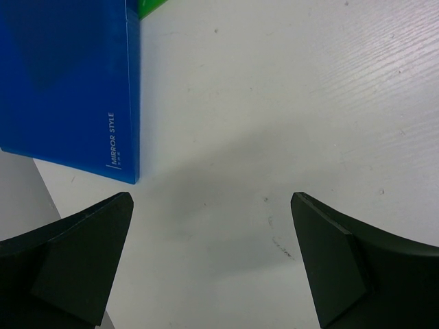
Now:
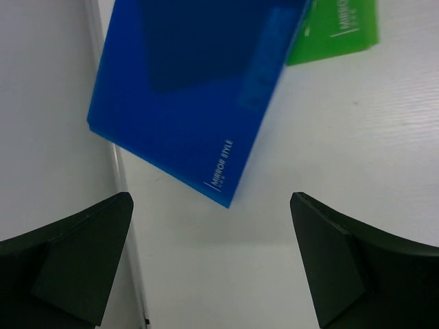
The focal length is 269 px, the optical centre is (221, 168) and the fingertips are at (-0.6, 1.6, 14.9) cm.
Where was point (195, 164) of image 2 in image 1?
[92, 149]
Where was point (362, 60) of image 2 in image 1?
out of view
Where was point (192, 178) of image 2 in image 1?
[94, 165]
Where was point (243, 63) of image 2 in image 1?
[98, 28]
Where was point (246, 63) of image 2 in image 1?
[100, 27]
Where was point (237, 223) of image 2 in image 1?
[152, 199]
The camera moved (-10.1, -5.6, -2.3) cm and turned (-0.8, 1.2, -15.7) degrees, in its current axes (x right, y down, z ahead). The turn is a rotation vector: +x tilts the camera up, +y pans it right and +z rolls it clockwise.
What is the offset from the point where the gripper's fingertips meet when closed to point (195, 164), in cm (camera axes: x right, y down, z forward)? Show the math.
Match in image 1: (92, 149)
Lens distortion: small
Corrected for the turn = (92, 149) rotated by (0.8, -1.2, 15.7) degrees = (95, 110)
Disparity in x = 95 - 195 = -100 px
Pixels from centre = 95 - 221 = -126 px
Depth = (focal length * move right - pixels from centre * move ahead) / disparity = (269 * (-10.1) - (-126) * (-2.3)) / (-100) = (-2716.9 - 289.8) / (-100) = -3006.7 / (-100) = 30.1 cm
Right of the camera = (x - centre x) * depth / focal length = (195 - 221) * 30.1 / 269 = -2.9 cm
Down from the camera = (y - centre y) * depth / focal length = (164 - 168) * 30.1 / 269 = -0.4 cm
Offset = (right, down, depth) - fingertips = (-2.9, -0.4, 30.1) - (-0.6, 1.6, 14.9) = (-2.3, -2.0, 15.2) cm
Would the fingertips close on that exact spot? no
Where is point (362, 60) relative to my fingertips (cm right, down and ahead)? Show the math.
Match in image 1: out of view, so can't triangulate
Depth by eye ~ 23.7 cm
Right of the camera ~ 12.6 cm
Down from the camera ~ -9.6 cm
Offset = (right, down, depth) - fingertips = (12.6, -9.6, 23.7) - (-0.6, 1.6, 14.9) = (13.2, -11.2, 8.8) cm
Would the fingertips close on that exact spot? no
